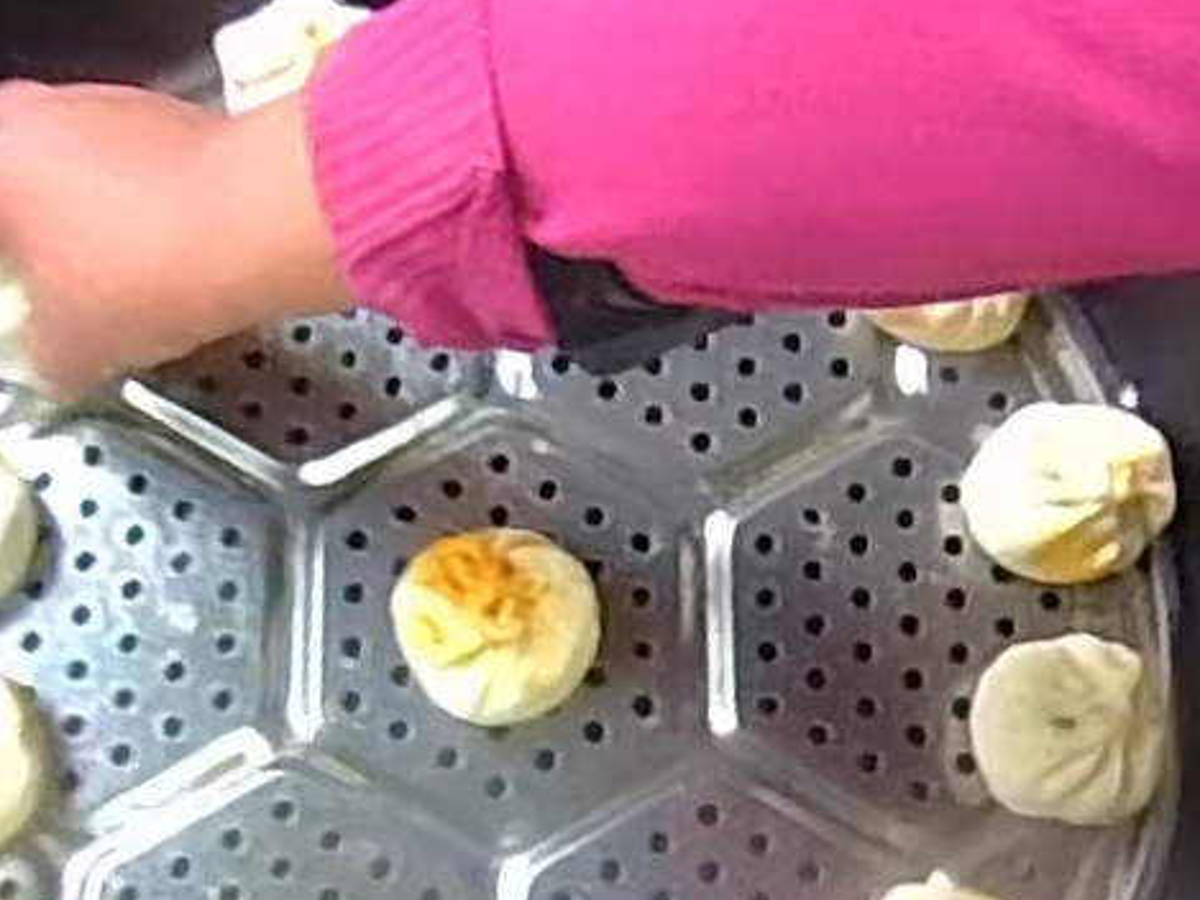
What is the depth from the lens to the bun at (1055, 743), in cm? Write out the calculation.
Edge pixels: (967, 730), (1170, 730)
Real size across the view ≈ 6.4 cm
Size in pixels = 1170 - 967 = 203 px
Focal length ≈ 1730 px
Distance from the camera = focal length · real size / size in pixels = 1730 · 6.4 / 203 = 54.5 cm
